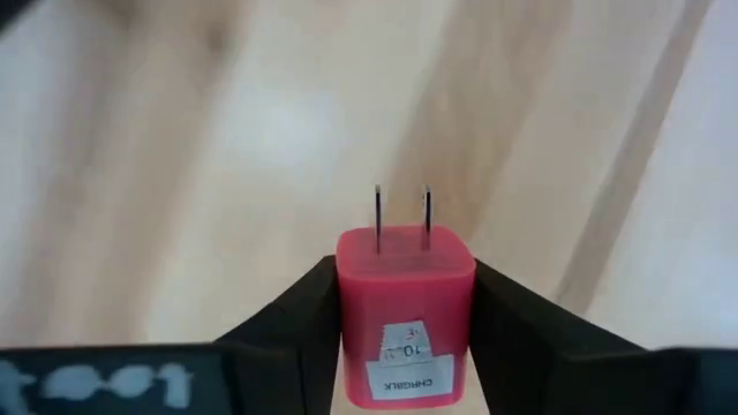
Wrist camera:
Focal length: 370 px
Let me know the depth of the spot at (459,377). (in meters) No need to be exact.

0.09 m

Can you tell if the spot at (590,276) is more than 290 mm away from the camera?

no

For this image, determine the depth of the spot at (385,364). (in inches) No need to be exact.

3 in

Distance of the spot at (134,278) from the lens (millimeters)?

185 mm

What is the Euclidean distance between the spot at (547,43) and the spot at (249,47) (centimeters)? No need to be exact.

14 cm

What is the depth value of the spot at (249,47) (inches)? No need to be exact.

7 in

